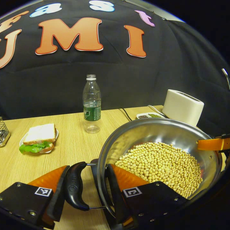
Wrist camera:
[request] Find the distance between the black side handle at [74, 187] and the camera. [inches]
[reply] 2.8 inches from the camera.
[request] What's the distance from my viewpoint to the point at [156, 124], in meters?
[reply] Depth: 0.220 meters.
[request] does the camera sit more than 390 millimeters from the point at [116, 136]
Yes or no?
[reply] no
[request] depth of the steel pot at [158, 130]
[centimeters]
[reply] Around 22.9 centimeters.
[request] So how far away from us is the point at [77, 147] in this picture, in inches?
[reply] 11.1 inches from the camera.
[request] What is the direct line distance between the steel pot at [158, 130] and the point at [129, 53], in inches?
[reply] About 19.3 inches apart.
